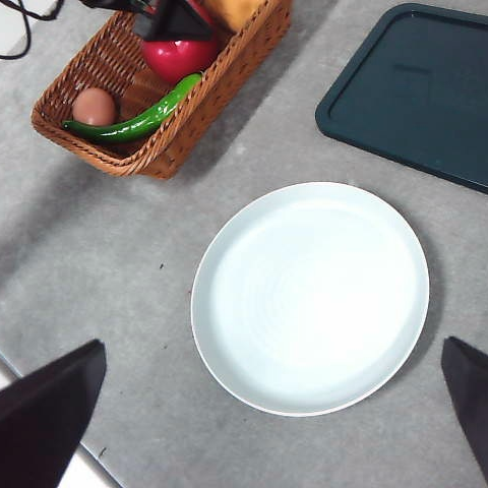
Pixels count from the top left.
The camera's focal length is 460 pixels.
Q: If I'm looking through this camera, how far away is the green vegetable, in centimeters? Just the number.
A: 46.5
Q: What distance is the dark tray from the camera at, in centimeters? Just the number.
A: 38.3
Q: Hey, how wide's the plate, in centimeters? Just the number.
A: 18.5
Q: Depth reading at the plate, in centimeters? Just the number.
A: 35.8
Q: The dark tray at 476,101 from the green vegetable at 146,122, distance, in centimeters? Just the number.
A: 30.8
